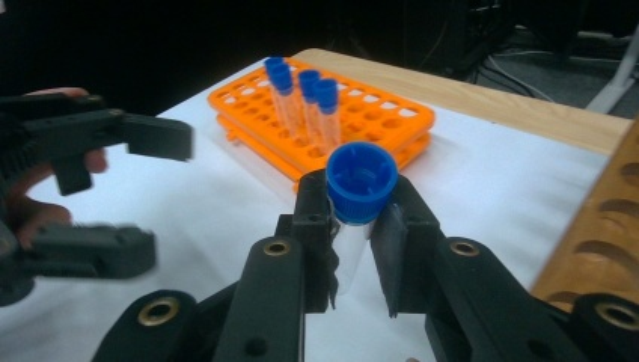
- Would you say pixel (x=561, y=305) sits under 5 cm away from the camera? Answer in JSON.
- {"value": false}
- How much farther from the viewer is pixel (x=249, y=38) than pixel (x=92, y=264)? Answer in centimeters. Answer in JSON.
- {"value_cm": 110.3}
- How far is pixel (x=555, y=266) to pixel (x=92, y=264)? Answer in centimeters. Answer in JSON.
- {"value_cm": 18.1}
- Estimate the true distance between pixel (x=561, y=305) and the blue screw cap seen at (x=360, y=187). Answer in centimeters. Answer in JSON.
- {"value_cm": 10.2}
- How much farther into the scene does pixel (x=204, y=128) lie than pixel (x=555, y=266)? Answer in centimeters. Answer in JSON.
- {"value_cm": 30.4}
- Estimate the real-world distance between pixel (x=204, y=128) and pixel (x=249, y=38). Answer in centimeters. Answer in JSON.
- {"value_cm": 92.7}
